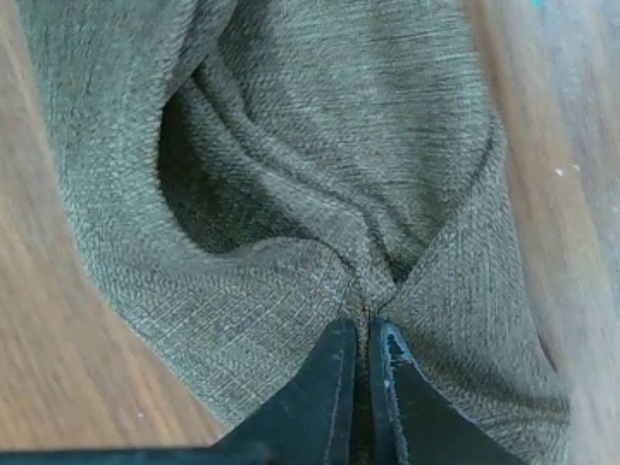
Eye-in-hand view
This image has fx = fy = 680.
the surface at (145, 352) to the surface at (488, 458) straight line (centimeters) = 13
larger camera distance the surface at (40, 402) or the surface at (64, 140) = surface at (40, 402)
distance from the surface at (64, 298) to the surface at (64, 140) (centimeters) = 7
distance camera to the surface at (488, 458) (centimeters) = 7
